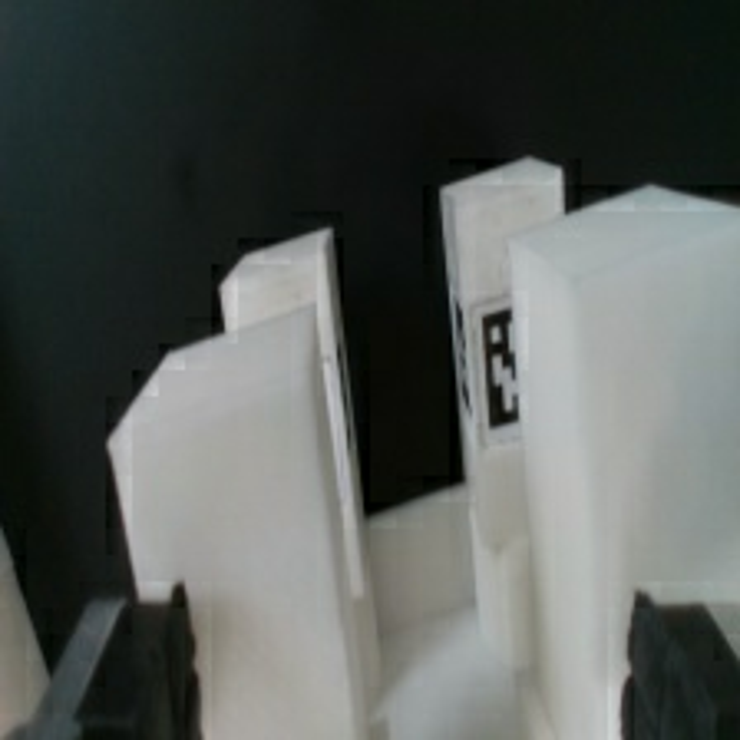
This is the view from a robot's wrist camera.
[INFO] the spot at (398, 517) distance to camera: 0.195 metres
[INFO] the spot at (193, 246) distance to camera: 0.187 metres
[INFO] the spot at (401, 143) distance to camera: 0.188 metres
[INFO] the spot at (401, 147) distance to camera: 0.188 metres
